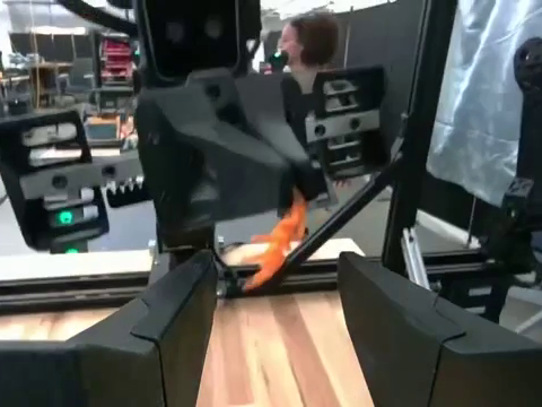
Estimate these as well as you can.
**Please tell me the depth of the spot at (470, 49) as seen from the camera. Reply in plain English.**
2405 millimeters from the camera.

**Please tell me the depth of the spot at (524, 185) as seen from the camera. Reply in plain English.**
651 millimeters from the camera.

**Please tell me the depth of the spot at (61, 77) as seen from the camera. Reply in plain English.**
4887 millimeters from the camera.

**Please tell me the depth of the spot at (247, 128) as seen from the camera. Reply in plain English.**
143 millimeters from the camera.

**Please tell me the depth of the spot at (89, 221) as seen from the camera. Reply in plain English.**
166 millimeters from the camera.

**Please tell me the depth of the spot at (213, 191) as seen from the camera. Reply in plain English.**
145 millimeters from the camera.

**How far away from the viewer does the spot at (198, 175) sit? Reply in plain English.**
158 millimeters, roughly.

